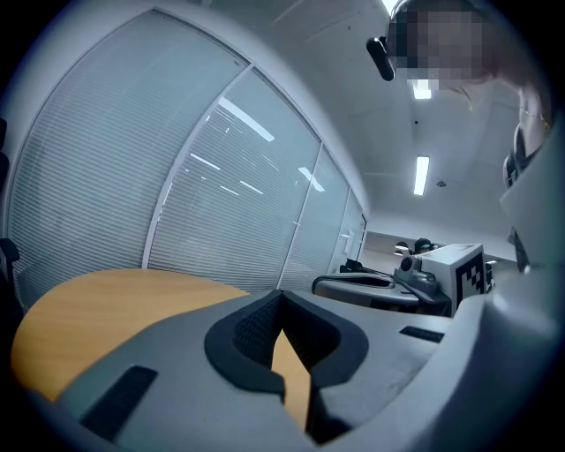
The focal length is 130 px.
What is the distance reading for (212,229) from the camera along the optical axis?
0.782 m

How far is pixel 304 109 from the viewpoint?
110.2 cm

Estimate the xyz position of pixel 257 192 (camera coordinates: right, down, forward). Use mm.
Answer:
(-186, -245, 958)

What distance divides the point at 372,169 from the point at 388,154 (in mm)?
580

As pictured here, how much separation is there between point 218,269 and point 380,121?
306.3cm

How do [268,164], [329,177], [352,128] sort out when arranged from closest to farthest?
1. [268,164]
2. [329,177]
3. [352,128]

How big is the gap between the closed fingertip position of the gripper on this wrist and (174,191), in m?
0.811

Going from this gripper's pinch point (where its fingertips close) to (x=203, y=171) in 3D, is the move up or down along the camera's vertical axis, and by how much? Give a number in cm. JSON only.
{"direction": "up", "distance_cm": 36.9}

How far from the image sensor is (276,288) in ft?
4.127

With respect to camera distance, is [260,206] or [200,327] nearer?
[200,327]

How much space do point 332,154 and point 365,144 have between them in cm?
139.3

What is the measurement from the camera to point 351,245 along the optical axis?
2640mm

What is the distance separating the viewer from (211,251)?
795 millimetres

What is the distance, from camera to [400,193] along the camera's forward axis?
9.439 ft

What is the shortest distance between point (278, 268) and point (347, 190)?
1711mm

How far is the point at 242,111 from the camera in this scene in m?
0.749

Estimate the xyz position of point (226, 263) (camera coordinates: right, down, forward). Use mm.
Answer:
(-393, 269, 875)

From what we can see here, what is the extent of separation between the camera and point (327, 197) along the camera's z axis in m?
1.619

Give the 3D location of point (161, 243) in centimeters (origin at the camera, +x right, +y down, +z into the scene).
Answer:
(-66.8, 10.0, 58.9)

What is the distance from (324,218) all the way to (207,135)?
1.468 m

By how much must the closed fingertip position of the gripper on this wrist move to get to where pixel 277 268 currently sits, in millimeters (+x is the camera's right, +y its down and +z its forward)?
(-55, 361, 1118)

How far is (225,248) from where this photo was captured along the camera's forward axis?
33.82 inches

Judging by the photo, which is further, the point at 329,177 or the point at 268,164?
the point at 329,177

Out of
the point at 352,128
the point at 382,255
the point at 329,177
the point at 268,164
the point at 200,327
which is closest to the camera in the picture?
the point at 200,327

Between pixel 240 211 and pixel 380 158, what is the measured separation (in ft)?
10.172

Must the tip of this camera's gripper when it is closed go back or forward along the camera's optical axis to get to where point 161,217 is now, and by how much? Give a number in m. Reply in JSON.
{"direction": "forward", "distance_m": 0.466}

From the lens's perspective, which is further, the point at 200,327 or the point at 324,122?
the point at 324,122
